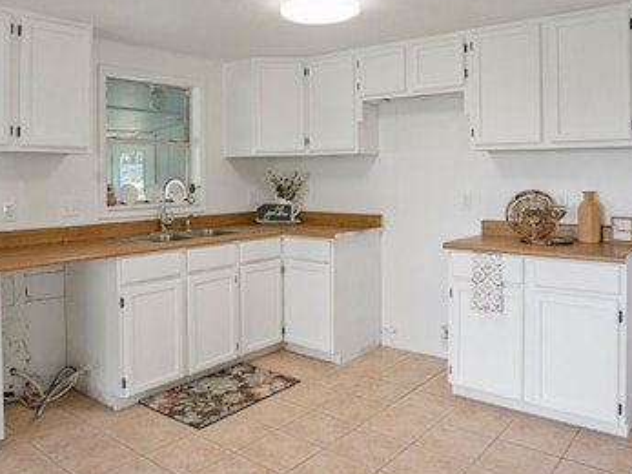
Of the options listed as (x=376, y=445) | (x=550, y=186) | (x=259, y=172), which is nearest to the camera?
(x=376, y=445)

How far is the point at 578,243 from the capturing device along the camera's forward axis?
336cm

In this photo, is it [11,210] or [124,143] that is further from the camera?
[124,143]

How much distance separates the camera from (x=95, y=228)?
11.9ft

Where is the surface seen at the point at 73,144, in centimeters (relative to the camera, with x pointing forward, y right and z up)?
(313, -137, 52)

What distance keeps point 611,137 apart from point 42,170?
320 centimetres

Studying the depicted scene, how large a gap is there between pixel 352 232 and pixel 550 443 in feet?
5.76

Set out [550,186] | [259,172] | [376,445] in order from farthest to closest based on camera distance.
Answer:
[259,172]
[550,186]
[376,445]

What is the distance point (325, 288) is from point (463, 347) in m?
1.00

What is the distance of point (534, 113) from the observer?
3316 mm

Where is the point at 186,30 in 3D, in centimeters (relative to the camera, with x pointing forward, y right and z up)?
(335, -79, 126)

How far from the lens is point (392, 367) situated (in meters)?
4.03

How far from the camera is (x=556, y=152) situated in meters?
3.55

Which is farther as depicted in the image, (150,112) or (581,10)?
(150,112)

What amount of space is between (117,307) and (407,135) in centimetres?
232

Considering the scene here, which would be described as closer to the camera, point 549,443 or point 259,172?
point 549,443

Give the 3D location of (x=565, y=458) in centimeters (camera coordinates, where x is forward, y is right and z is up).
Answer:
(283, 114, -100)

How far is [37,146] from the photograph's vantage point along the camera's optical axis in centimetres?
299

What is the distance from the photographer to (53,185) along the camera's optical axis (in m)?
3.40

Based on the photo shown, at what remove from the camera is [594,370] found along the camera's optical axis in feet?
9.98

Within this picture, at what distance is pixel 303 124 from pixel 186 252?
141 centimetres

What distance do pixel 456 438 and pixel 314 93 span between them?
2.51 meters

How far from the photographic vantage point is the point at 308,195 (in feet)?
15.5
